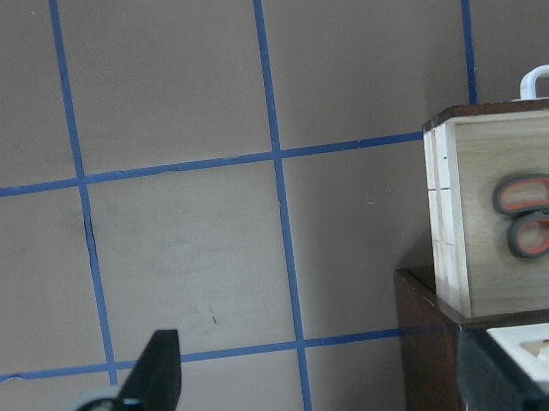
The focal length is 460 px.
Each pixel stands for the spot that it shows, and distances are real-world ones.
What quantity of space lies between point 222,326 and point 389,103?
34.1 centimetres

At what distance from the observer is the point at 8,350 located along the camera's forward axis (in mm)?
578

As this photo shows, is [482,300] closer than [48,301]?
Yes

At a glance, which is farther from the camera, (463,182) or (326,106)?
(326,106)

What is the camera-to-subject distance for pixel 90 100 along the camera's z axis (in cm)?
56.3

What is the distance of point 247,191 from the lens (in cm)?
56.1

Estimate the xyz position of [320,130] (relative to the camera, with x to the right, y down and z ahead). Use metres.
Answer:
(0.057, -0.091, 0.555)

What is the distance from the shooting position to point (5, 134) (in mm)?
568

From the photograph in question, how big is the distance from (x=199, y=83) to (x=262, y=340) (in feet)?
1.07

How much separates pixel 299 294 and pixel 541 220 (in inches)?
10.91

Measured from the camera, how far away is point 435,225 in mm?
479

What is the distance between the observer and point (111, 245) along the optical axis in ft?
1.86

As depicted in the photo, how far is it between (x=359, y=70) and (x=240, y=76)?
14.4 centimetres

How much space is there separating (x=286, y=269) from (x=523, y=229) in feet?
0.87

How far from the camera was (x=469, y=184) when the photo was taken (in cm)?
42.9

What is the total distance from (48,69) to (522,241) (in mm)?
565

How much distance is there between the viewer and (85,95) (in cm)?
56.3

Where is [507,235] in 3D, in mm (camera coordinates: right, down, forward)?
(220, 28, 426)

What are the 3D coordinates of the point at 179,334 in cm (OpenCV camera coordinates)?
(-11.9, 16.3, 57.8)

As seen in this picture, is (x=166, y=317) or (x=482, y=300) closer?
(x=482, y=300)

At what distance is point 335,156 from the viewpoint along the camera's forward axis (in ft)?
1.82
